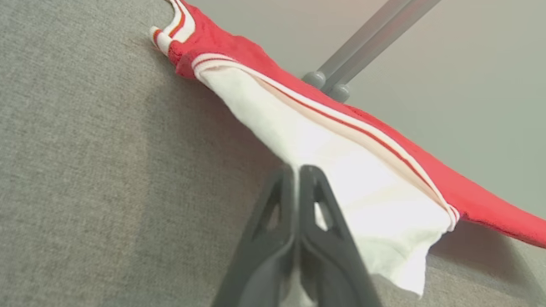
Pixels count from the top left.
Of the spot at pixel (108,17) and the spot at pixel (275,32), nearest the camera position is the spot at pixel (108,17).
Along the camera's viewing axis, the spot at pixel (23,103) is 16 cm out.
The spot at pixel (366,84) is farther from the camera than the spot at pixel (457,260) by 43 cm.
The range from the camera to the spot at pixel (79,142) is 17 cm.
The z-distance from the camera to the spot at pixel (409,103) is 79 cm.
